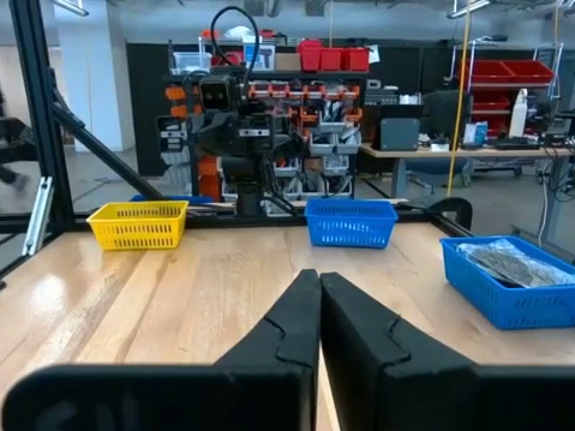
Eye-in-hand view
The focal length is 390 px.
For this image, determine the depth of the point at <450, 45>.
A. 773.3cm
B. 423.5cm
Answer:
B
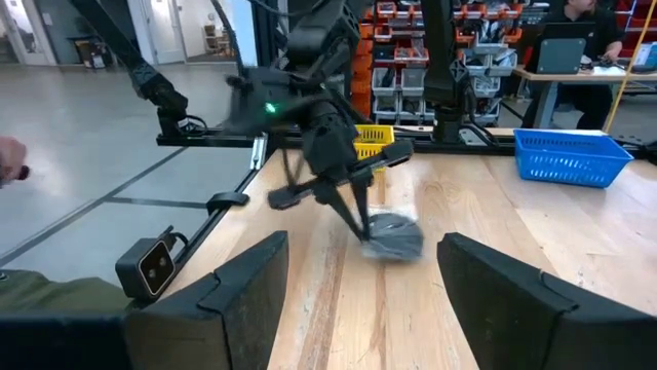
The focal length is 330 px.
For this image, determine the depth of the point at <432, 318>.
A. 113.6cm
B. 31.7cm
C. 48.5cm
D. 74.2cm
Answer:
B
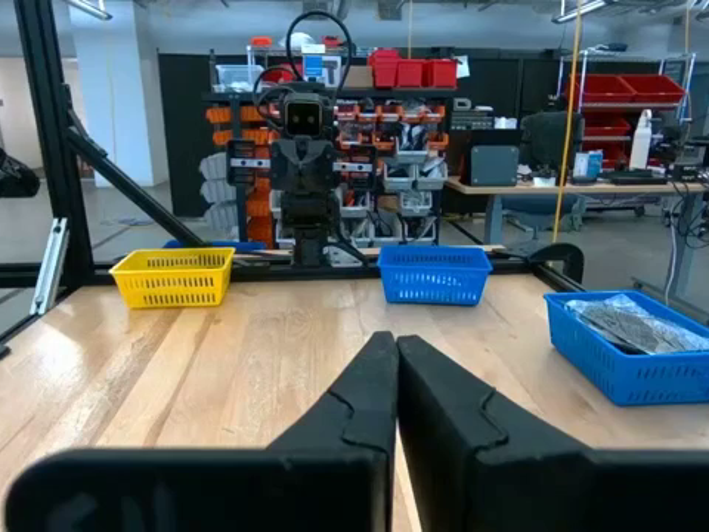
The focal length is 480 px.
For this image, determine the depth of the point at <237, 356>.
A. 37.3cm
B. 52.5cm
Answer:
B
